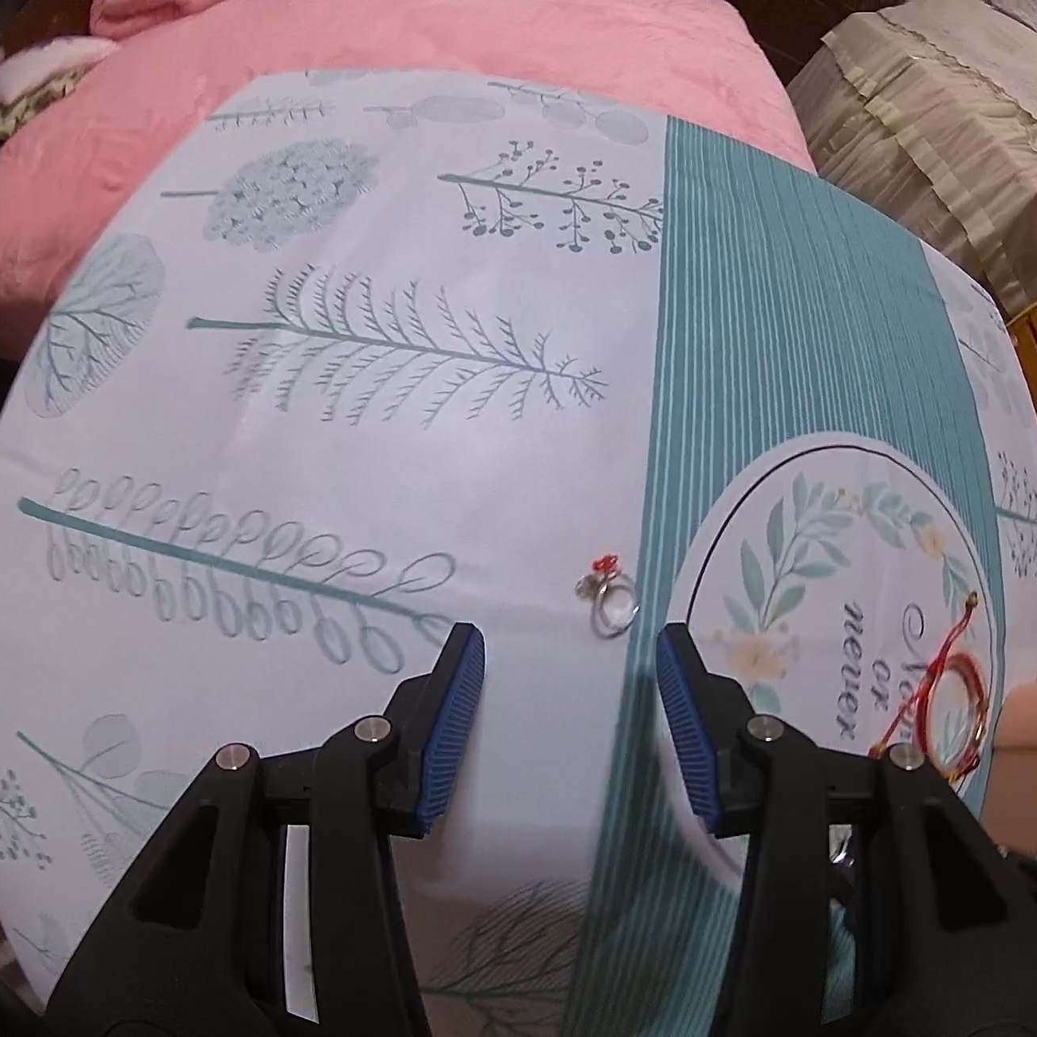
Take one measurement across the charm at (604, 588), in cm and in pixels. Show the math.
Actual size ~ 2.3 cm
Opposite edges: (592, 562), (625, 630)
Size in pixels = sqrt((625 - 592)**2 + (630 - 562)**2) = 76 px
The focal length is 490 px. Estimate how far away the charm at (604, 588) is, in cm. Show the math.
Depth = focal length * actual size / size in pixels = 490 * 2.3 / 76 = 14.8 cm
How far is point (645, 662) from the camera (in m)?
0.14
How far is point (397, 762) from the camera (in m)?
0.07
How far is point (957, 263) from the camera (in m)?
0.71
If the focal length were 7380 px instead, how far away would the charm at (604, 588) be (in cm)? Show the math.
Depth = focal length * actual size / size in pixels = 7380 * 2.3 / 76 = 223.3 cm
